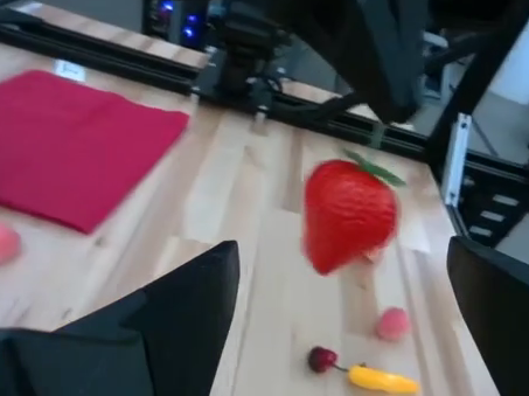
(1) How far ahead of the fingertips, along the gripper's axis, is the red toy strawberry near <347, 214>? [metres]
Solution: 0.006
